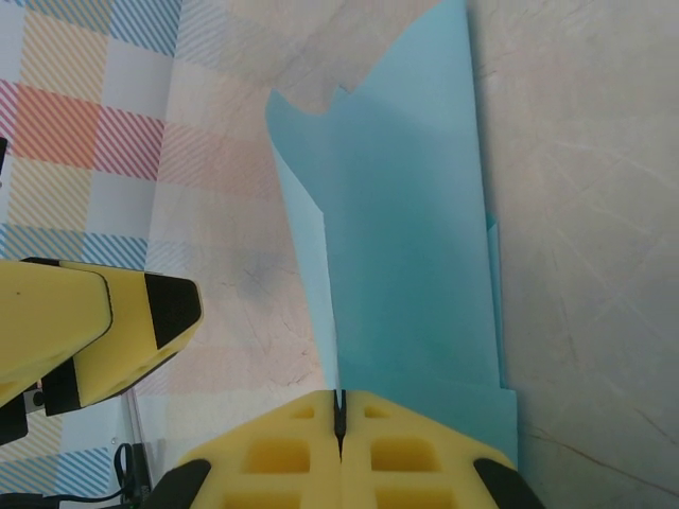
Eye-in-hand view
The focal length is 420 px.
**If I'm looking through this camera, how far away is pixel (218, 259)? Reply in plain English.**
11.0 inches from the camera.

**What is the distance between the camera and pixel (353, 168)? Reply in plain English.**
Close to 5.7 inches.

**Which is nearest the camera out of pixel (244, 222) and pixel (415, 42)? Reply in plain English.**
That's pixel (415, 42).

